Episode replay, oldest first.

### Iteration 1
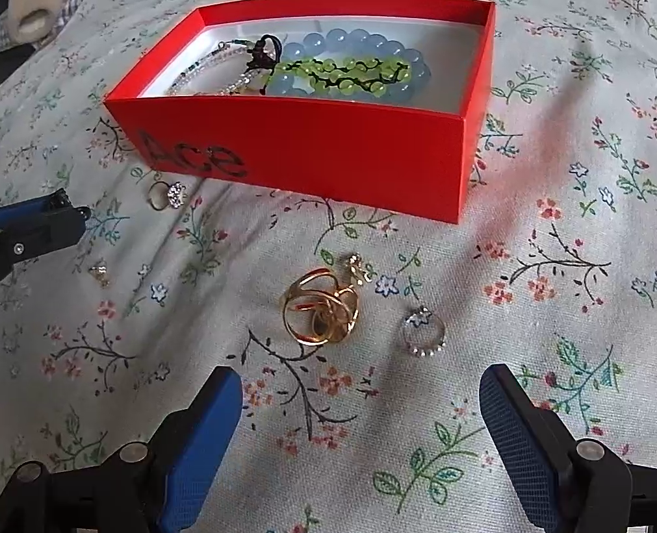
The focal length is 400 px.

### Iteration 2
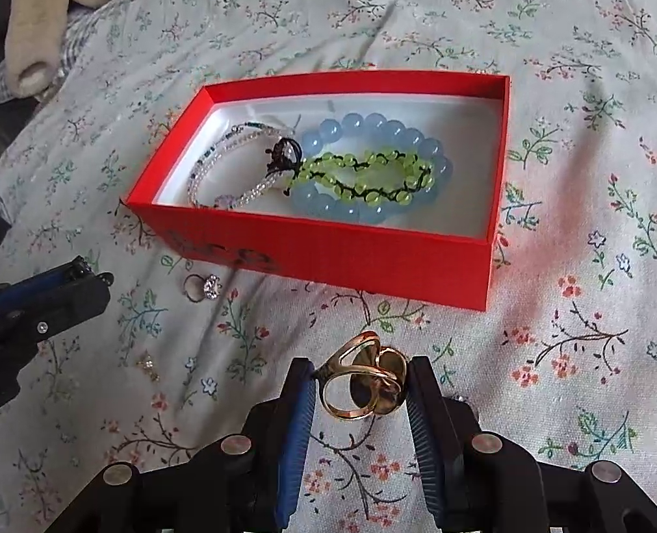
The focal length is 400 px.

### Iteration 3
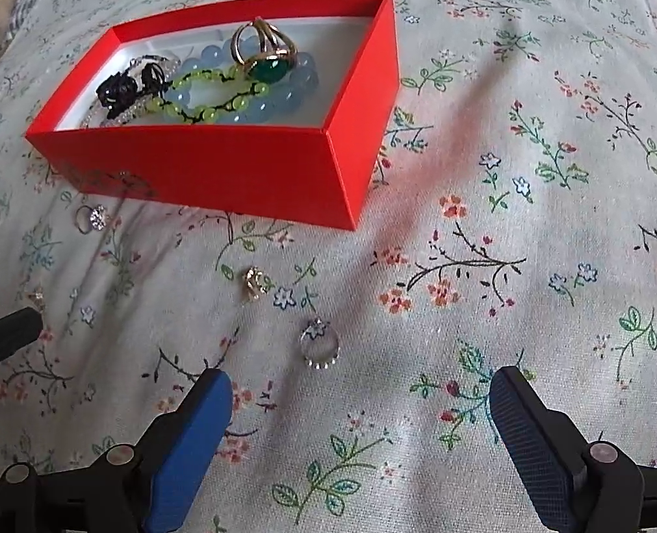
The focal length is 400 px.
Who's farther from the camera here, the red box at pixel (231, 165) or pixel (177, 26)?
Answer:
Pixel (177, 26)
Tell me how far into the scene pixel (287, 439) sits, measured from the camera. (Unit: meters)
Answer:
Roughly 0.129 metres
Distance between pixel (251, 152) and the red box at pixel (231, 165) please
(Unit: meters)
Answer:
Roughly 0.015 metres
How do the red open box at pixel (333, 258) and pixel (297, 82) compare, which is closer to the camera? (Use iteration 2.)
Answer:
The red open box at pixel (333, 258)
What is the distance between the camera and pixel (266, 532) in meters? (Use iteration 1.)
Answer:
Roughly 0.108 metres
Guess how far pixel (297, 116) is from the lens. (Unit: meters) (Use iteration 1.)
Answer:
Roughly 0.134 metres
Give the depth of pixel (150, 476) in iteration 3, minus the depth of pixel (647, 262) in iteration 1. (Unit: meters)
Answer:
-0.066 metres
